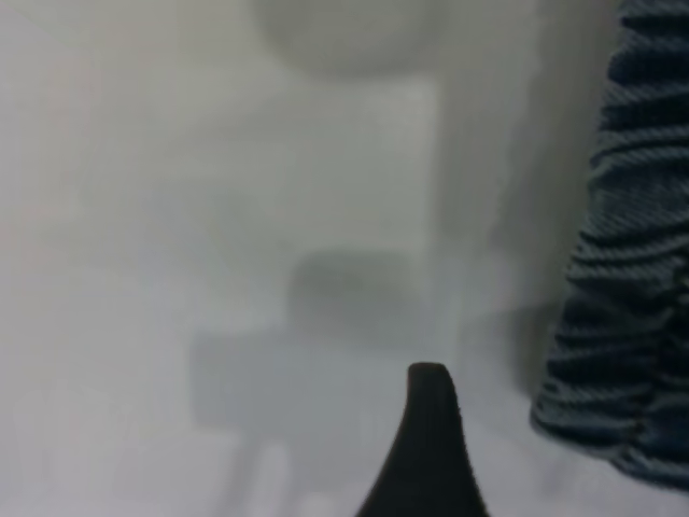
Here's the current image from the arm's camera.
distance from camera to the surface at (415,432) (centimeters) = 10.1
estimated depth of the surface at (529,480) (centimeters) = 15.1
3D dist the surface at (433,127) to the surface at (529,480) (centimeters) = 8.3
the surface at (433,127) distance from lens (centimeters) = 13.0
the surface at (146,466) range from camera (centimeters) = 15.9
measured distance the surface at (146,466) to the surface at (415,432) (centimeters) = 8.6
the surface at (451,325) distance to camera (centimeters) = 14.3
